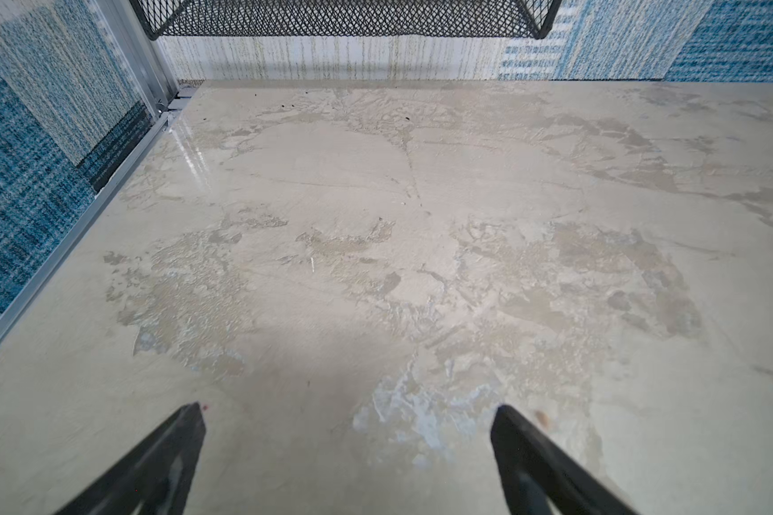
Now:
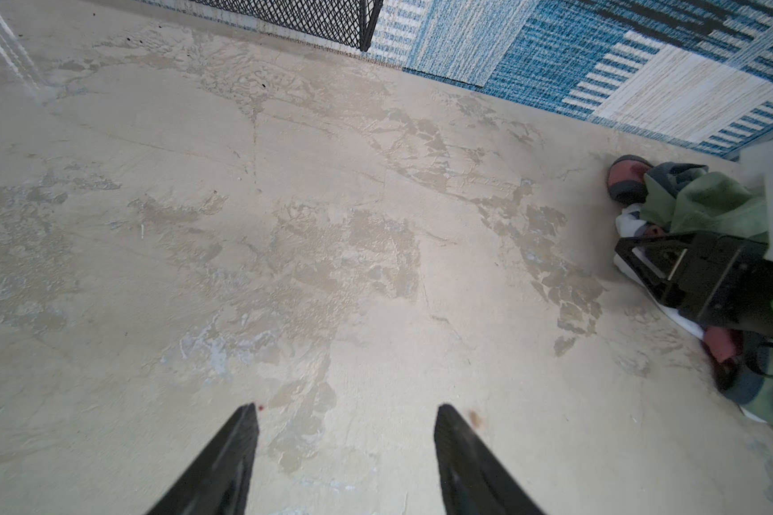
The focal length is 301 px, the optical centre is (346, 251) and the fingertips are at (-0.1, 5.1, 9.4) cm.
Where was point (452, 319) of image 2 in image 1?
out of view
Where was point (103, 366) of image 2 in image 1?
[286, 426]
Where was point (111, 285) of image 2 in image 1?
[287, 324]
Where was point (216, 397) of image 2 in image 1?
[436, 487]
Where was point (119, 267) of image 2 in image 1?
[293, 304]
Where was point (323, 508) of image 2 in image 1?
out of view
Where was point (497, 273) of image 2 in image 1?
out of view
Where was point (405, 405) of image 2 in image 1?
out of view
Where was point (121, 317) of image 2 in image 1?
[301, 362]
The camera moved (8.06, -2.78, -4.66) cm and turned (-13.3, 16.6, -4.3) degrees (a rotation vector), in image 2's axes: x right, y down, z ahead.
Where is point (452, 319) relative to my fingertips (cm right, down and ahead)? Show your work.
Same point in image 1: out of view, so can't triangulate
Estimated depth ≈ 27.5 cm
Right of the camera ≈ 9.8 cm
Down from the camera ≈ 5.9 cm
Offset = (right, down, depth) − fingertips = (9.8, 5.9, 27.5) − (-0.1, 5.1, 9.4) = (9.9, 0.8, 18.1) cm
Between the fingers? no
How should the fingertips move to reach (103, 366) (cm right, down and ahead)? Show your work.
Same point in image 1: (286, 426)
Lens distortion: small
Corrected for the turn = (286, 426) rotated by (13.3, -16.6, 4.3) degrees = (187, 347)
Shift in x = 187 − 103 = 84 px
Pixels from centre = 187 − 346 = -159 px
Depth = (focal length × move right − pixels from centre × move ahead) / shift = (301 × 8.06 − (-159) × (-4.66)) / 84 = (2426.06 − 740.94) / 84 = 1685.12 / 84 = 20.1 cm
Right of the camera ≈ -16.3 cm
Down from the camera ≈ 7.3 cm
Offset = (right, down, depth) − fingertips = (-16.3, 7.3, 20.1) − (-0.1, 5.1, 9.4) = (-16.2, 2.2, 10.7) cm
Between the fingers? no
